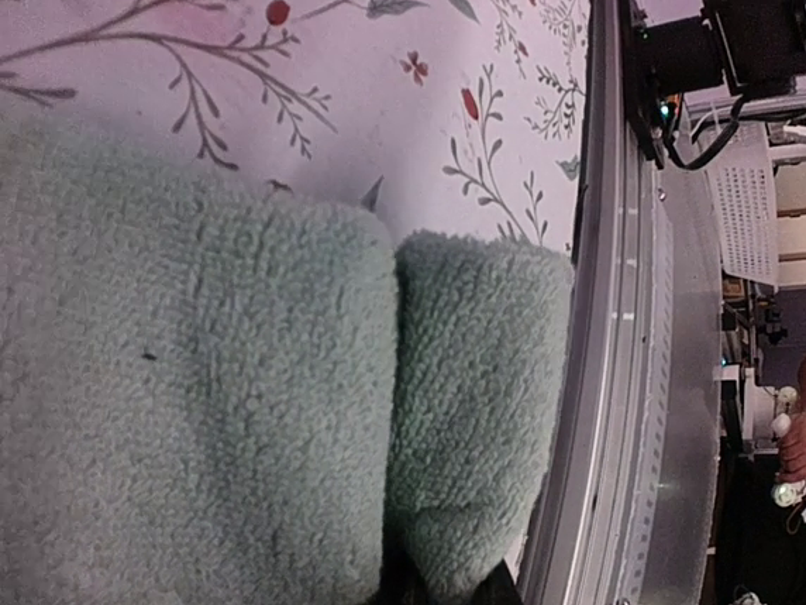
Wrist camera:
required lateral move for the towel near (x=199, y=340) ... left
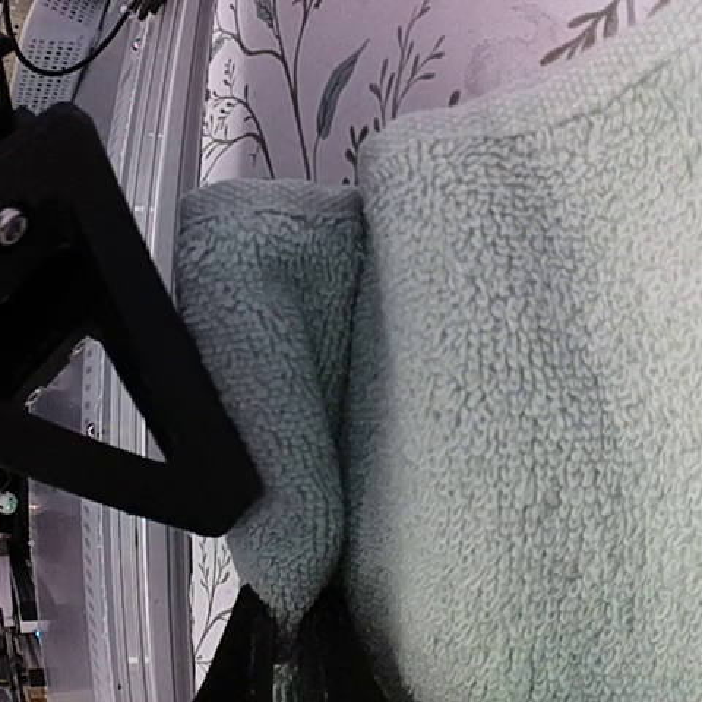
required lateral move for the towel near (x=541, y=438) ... right
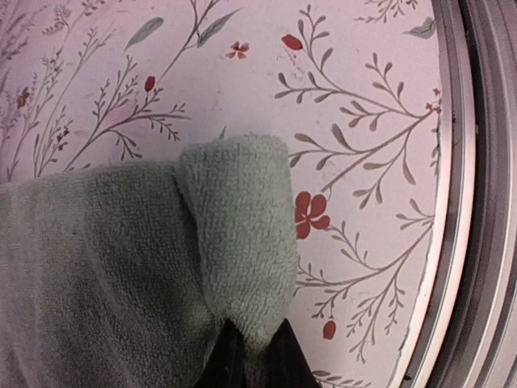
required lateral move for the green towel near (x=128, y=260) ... left
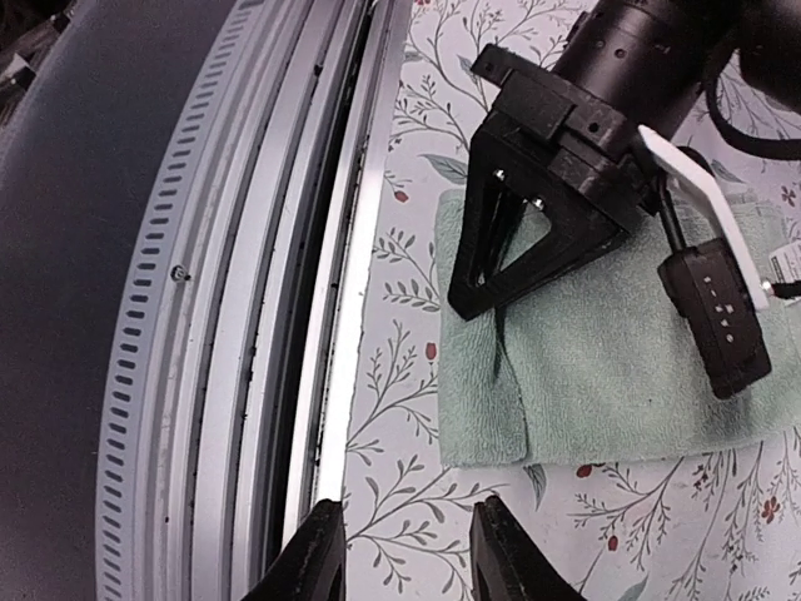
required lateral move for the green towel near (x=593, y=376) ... right
